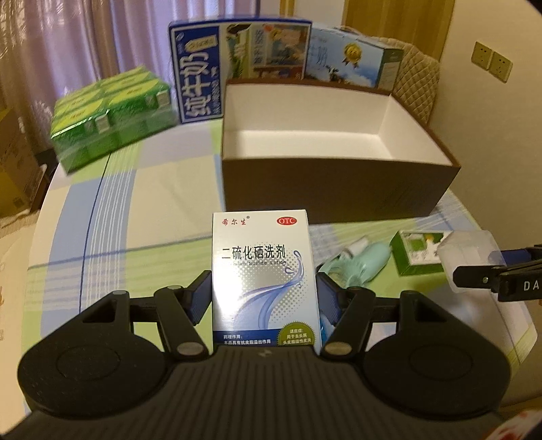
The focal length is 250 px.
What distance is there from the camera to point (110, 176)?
39.8cm

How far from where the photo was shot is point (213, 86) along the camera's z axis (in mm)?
461

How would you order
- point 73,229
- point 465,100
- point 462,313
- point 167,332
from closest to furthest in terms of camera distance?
point 167,332 < point 462,313 < point 73,229 < point 465,100

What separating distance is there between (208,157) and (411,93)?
74.4cm

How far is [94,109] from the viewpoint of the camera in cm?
37.7

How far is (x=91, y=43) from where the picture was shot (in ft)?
2.777

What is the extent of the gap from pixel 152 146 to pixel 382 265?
45.5 cm

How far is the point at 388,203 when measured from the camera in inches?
13.11

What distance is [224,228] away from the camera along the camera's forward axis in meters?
0.158

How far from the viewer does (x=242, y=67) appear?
0.445 metres

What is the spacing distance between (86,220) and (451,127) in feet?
3.830

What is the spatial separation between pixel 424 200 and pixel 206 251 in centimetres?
33.2

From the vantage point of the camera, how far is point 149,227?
338mm

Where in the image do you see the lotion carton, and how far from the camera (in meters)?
(264,278), 0.144 meters

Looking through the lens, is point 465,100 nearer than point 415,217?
No

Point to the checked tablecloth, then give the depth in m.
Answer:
(136, 217), 0.347 m

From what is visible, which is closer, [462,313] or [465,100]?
[462,313]

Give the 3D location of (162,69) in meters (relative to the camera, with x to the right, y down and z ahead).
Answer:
(-0.584, -0.830, 1.182)

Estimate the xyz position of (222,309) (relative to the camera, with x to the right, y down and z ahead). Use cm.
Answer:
(-2.4, 5.3, 13.5)
